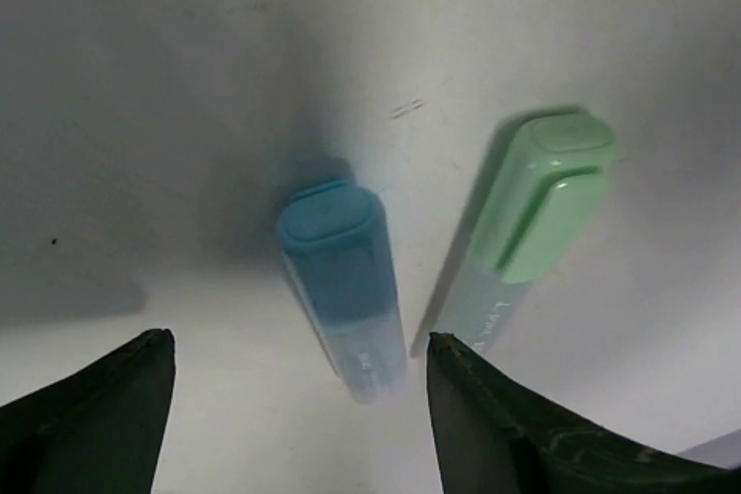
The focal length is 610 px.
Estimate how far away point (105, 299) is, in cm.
15.0
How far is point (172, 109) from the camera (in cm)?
10.8
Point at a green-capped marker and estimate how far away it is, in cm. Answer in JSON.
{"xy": [551, 183], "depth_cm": 13.3}
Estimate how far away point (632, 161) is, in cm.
15.8
